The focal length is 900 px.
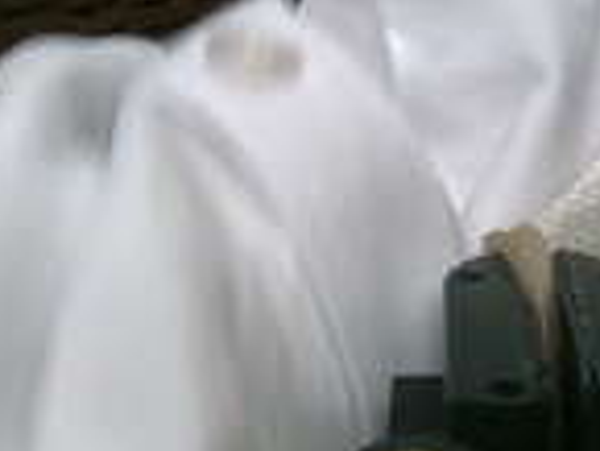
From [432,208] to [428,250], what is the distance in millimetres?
10

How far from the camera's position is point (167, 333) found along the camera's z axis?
10.8 cm

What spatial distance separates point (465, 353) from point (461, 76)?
108 mm

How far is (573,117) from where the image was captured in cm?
18.0

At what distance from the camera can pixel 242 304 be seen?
12.0cm

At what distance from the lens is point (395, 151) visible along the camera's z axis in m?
0.16

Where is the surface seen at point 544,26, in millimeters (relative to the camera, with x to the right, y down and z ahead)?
(52, -42, 188)

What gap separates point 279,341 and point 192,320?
16 millimetres

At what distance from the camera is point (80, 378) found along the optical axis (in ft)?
0.35

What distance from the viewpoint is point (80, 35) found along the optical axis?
14.01 inches

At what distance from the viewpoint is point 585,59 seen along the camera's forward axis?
187mm

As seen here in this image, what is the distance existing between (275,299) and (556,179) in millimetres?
75

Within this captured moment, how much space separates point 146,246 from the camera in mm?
120

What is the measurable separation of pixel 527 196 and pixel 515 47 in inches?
1.43

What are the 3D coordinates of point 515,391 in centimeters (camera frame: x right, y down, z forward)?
(2.0, 1.5, 8.1)

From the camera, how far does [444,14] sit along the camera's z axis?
0.19 m

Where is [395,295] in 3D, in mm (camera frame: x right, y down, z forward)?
(15, 11, 141)
